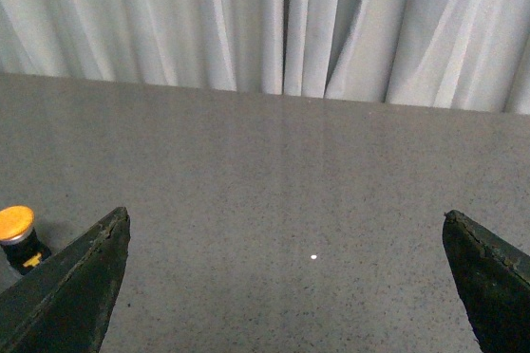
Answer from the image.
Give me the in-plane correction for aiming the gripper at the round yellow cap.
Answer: Shift 22.5 cm to the left and 16.3 cm down.
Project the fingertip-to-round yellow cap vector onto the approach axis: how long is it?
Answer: The round yellow cap: 17.3 cm.
